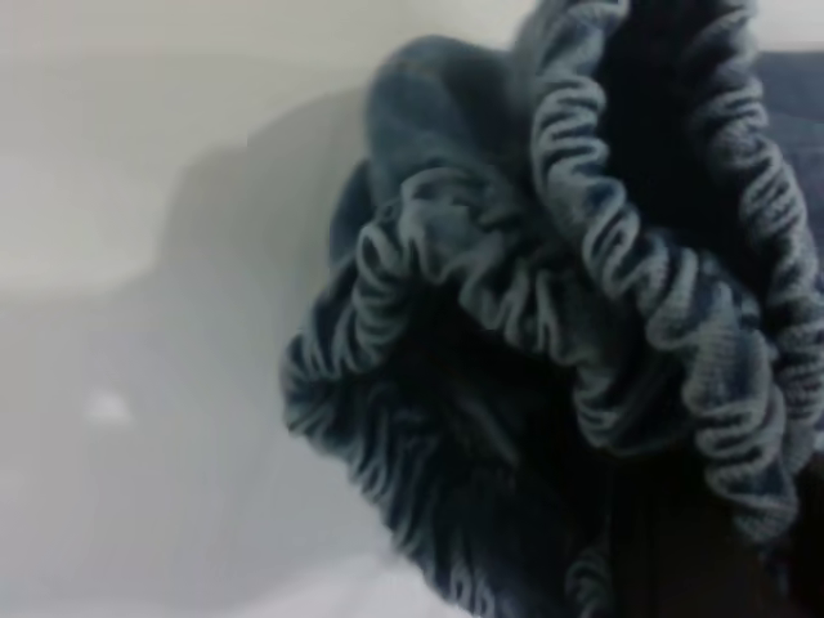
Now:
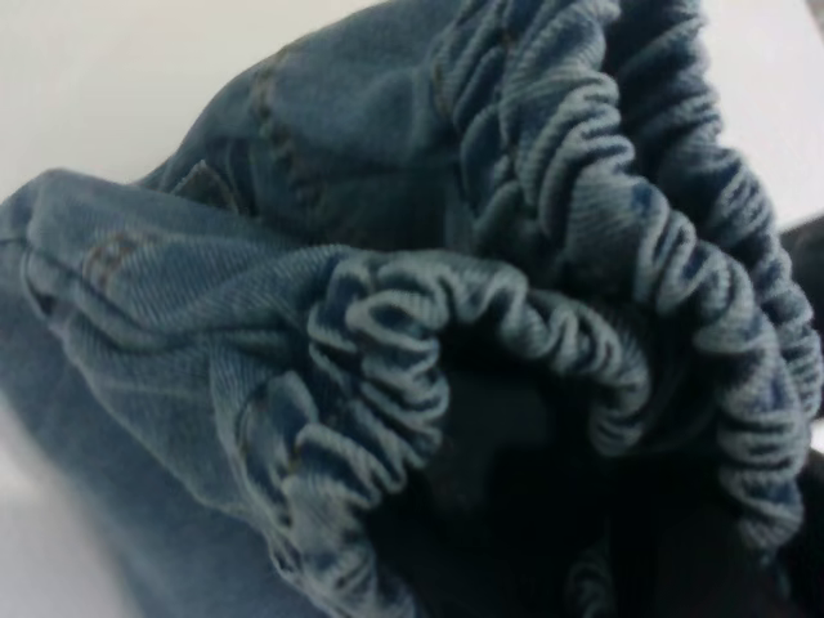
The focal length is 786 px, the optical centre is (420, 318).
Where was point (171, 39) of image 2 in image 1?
out of view
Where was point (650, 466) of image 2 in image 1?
on the gripper
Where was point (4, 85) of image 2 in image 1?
out of view
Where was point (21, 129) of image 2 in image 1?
out of view
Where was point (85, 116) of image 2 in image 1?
out of view
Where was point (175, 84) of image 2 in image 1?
out of view
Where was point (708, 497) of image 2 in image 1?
on the gripper
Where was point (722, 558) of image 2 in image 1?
on the gripper
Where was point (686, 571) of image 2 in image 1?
on the gripper
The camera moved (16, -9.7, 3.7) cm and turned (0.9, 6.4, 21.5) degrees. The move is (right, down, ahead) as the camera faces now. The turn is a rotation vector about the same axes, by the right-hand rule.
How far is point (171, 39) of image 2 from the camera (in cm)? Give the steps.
Same point in image 1: out of view, so can't triangulate
Estimated depth: about 37.9 cm
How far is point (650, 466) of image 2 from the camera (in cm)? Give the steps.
Same point in image 1: it moves with the camera, so can't triangulate
Estimated depth: about 11.4 cm
